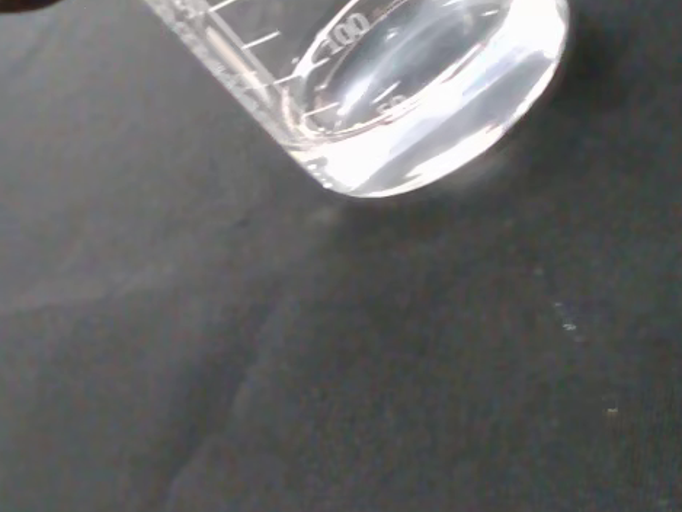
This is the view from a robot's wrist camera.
Checking: how far is the black cloth located at (345, 434) from my camera right now?
Its depth is about 150 mm.

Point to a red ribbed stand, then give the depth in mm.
I can't spot any red ribbed stand.

